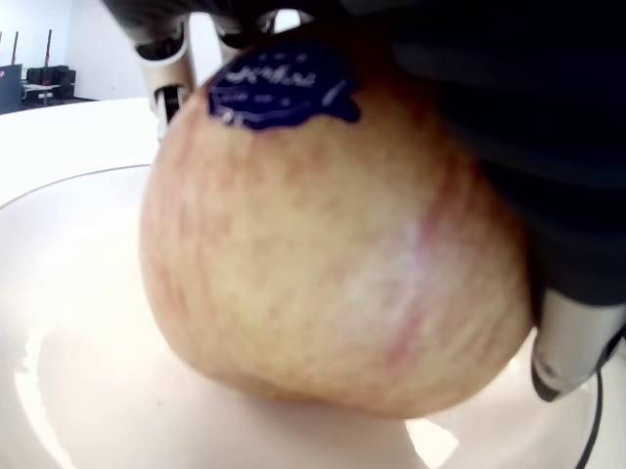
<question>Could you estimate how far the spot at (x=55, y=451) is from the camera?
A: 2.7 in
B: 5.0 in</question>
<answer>A</answer>
